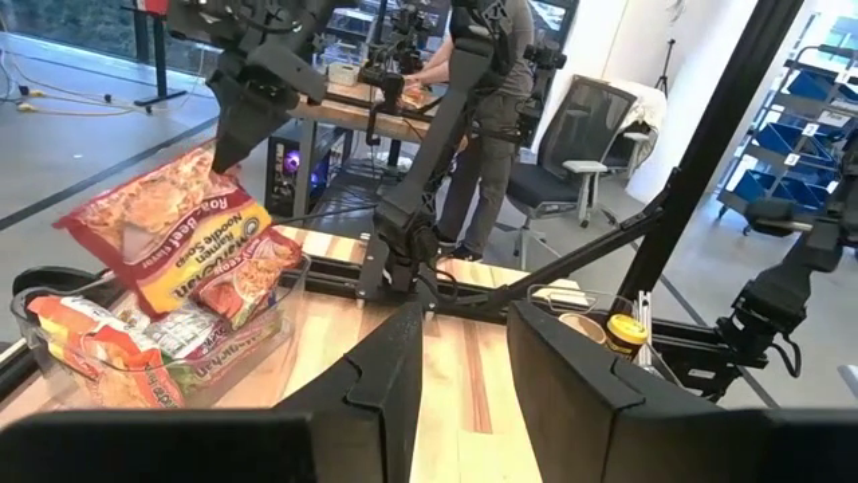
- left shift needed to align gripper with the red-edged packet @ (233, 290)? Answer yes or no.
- Yes.
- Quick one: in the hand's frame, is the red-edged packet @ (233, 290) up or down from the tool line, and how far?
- Down: 143 mm.
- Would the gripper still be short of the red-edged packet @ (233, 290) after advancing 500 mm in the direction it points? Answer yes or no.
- No.
